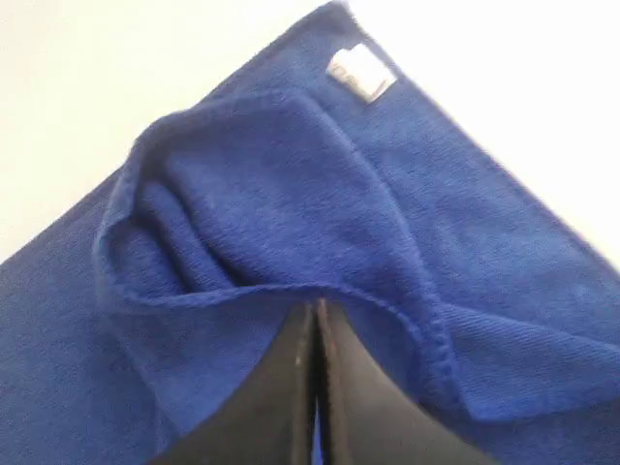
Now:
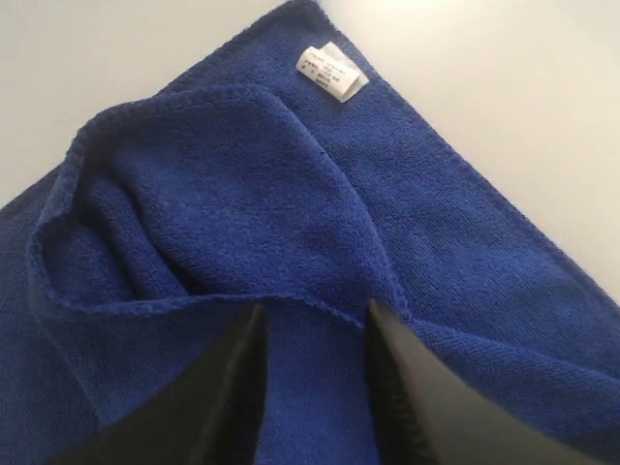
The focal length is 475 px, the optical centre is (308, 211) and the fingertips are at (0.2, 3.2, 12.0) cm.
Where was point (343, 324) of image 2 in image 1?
[376, 308]
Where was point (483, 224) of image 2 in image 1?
[504, 212]
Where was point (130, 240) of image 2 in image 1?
[181, 239]
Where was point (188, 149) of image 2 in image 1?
[231, 153]
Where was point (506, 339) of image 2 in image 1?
[525, 318]
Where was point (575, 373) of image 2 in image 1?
[591, 347]
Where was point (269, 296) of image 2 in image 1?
[309, 286]
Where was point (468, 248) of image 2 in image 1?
[489, 235]
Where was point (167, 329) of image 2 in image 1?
[219, 318]
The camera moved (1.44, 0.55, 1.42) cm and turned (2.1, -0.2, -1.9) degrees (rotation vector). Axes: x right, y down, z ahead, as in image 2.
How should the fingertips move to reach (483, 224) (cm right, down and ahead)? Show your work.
In image 1: (504, 212)
Lens distortion: small
Without the rotation = (504, 212) rotated by (-2.1, 0.2, 1.9) degrees = (506, 236)
Disparity in x = 506 - 483 = 23 px
Pixels from centre = 506 - 308 = 198 px
Depth = (focal length * move right - pixels from centre * move ahead) / disparity = (475 * 1.44 - 198 * 1.42) / 23 = (684 - 281.16) / 23 = 402.84 / 23 = 17.5 cm
Right of the camera = (x - centre x) * depth / focal length = (483 - 308) * 17.5 / 475 = 6.4 cm
Down from the camera = (y - centre y) * depth / focal length = (224 - 211) * 17.5 / 475 = 0.5 cm
From the fingertips = (right, down, depth) - fingertips = (6.4, 0.5, 17.5) - (0.2, 3.2, 12.0) = (6.2, -2.7, 5.5) cm
Would closing now pinch that exact spot? no
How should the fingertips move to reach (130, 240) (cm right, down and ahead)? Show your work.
In image 1: (181, 239)
Lens distortion: small
Without the rotation = (181, 239) rotated by (-2.1, 0.2, 1.9) degrees = (181, 252)
Disparity in x = 181 - 130 = 51 px
Pixels from centre = 181 - 308 = -127 px
Depth = (focal length * move right - pixels from centre * move ahead) / disparity = (475 * 1.44 - (-127) * 1.42) / 51 = (684 - (-180.34)) / 51 = 864.34 / 51 = 16.9 cm
Right of the camera = (x - centre x) * depth / focal length = (130 - 308) * 16.9 / 475 = -6.3 cm
Down from the camera = (y - centre y) * depth / focal length = (240 - 211) * 16.9 / 475 = 1.0 cm
From the fingertips = (right, down, depth) - fingertips = (-6.3, 1.0, 16.9) - (0.2, 3.2, 12.0) = (-6.5, -2.2, 4.9) cm
Would closing now pinch that exact spot? no
